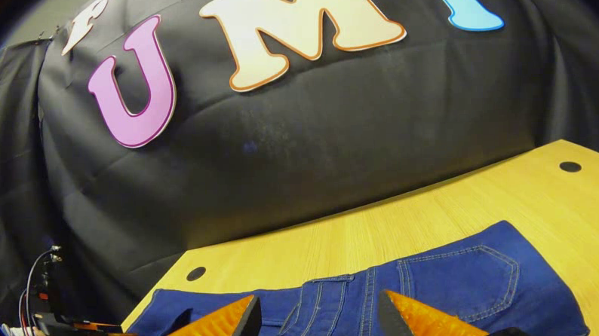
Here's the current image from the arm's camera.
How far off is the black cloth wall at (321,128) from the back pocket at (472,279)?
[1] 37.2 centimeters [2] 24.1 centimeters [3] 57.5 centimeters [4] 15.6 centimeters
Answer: [1]
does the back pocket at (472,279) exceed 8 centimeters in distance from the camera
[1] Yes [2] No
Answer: [1]
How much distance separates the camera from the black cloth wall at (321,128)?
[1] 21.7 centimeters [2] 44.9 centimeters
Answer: [2]
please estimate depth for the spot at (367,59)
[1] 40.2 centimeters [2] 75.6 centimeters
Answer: [1]
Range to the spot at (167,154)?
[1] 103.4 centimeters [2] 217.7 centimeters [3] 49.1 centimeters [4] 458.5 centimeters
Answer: [3]
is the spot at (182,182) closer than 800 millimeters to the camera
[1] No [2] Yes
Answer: [2]
